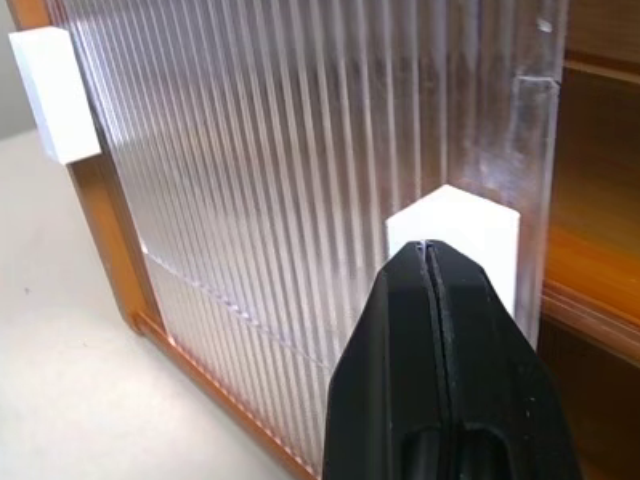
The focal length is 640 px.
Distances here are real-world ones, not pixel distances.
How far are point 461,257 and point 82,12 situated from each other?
18.2 cm

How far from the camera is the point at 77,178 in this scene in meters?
0.33

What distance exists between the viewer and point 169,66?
0.642ft

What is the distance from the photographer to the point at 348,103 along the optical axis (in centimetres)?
14.9

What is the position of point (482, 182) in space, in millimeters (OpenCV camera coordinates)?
(28, -10, 109)

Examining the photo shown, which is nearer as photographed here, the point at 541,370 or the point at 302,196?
the point at 541,370

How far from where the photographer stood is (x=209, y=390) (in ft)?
1.12

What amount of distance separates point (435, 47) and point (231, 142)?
0.291 feet

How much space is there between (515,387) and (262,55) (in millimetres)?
120

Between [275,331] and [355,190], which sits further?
[275,331]

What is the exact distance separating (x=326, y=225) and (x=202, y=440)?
0.19 metres

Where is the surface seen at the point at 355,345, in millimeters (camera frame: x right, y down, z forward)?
(5, 14, 84)

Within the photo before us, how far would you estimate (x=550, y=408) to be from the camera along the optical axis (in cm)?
7.2

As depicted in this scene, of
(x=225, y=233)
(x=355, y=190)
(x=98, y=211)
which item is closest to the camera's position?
(x=355, y=190)

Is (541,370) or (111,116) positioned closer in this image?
(541,370)

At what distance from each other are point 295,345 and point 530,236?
0.438 feet

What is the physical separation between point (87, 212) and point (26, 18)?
0.10 m

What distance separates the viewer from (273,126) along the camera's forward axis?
0.18 meters

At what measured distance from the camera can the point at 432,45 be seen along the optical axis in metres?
0.12

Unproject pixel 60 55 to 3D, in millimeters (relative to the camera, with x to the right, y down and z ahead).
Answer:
(-106, -76, 264)

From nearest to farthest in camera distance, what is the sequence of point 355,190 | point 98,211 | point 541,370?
point 541,370, point 355,190, point 98,211

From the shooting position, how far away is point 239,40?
0.559ft

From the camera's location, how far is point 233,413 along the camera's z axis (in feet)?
1.07
